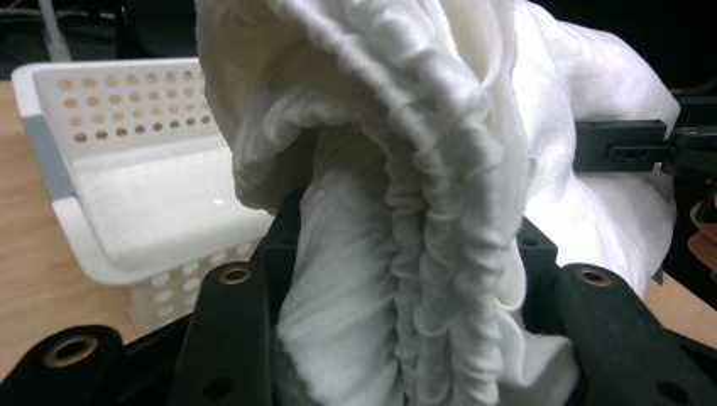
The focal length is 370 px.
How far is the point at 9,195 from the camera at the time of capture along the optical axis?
272mm

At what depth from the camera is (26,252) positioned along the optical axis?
0.800ft

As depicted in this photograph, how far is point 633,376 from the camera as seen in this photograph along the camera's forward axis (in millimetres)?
49

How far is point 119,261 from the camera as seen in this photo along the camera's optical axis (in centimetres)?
25.4

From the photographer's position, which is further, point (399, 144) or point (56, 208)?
point (56, 208)

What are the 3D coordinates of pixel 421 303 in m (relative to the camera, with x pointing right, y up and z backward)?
(0.011, -0.017, -0.063)

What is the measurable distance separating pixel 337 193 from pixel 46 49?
1908 mm

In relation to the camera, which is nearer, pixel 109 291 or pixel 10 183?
pixel 109 291

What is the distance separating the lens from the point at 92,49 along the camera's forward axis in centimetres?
147.4

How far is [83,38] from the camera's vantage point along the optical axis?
4.964 ft

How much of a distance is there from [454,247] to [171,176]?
12.77 inches

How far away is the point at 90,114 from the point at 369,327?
1.082ft

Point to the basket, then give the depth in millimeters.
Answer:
(127, 193), 299 millimeters

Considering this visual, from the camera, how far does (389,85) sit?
5.5 centimetres

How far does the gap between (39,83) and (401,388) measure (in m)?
0.327

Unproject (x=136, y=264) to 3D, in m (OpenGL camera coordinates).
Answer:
(-0.156, -0.043, -0.256)

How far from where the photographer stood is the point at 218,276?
72mm

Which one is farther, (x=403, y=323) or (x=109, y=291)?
(x=109, y=291)
